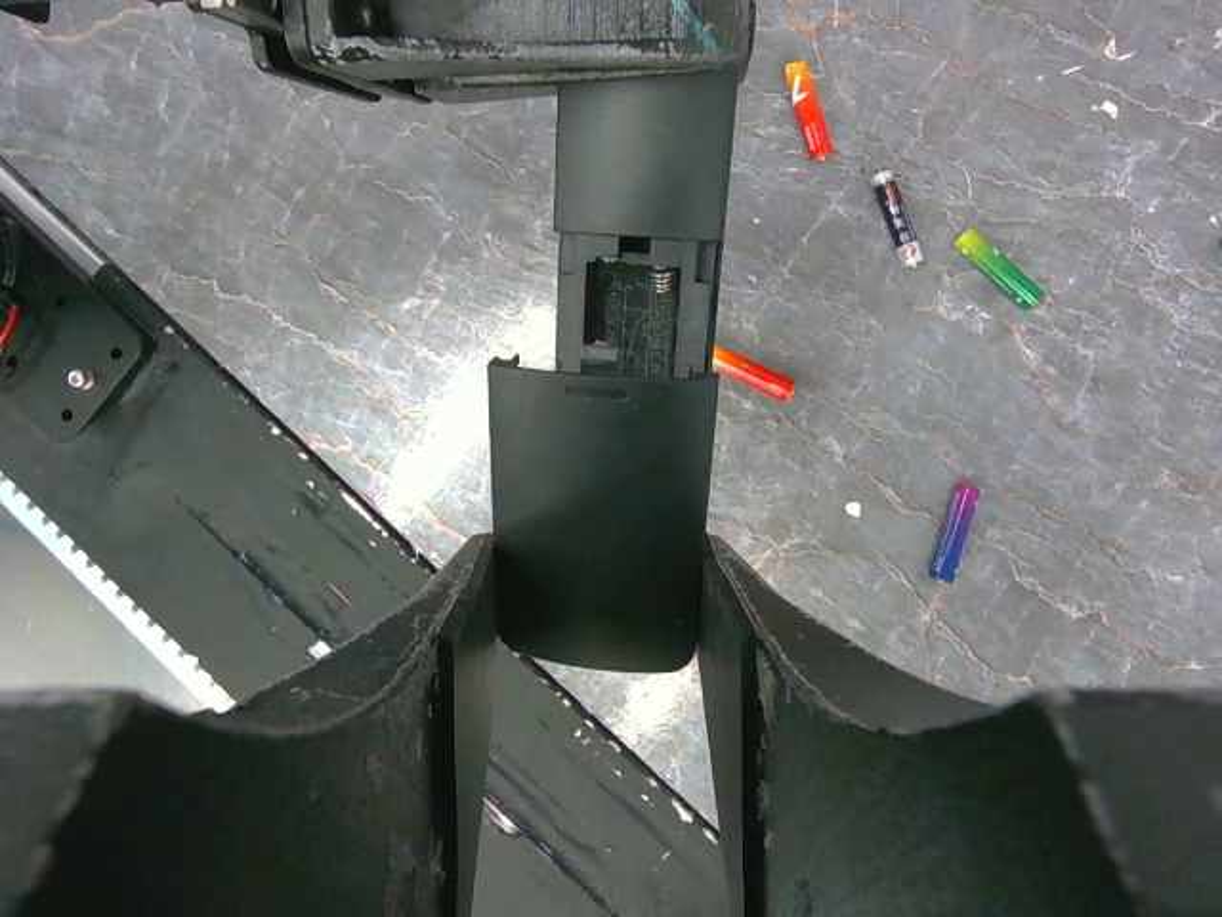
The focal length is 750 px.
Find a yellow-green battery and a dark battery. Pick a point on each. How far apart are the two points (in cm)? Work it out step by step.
Yellow-green battery: pixel (978, 249), depth ≈ 31.5 cm
Dark battery: pixel (884, 182), depth ≈ 31.9 cm
Offset across the image ≈ 4.9 cm
Depth offset = 31.9 - 31.5 = 0.4 cm
Straight-line distance = sqrt(offset across the image^2 + depth offset^2) = sqrt(4.9^2 + 0.4^2) = 4.9 cm
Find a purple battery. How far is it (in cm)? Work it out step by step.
Location: (951, 539)
Edge pixels: (940, 579), (969, 484)
Size in pixels = sqrt((969 - 940)^2 + (579 - 484)^2) = 99 px
Physical size ≈ 4.2 cm
Depth = focal length * physical size / size in pixels = 750 * 4.2 / 99 = 31.8 cm
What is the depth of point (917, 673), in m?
0.329
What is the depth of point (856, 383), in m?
0.331
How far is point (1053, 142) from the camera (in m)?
0.320
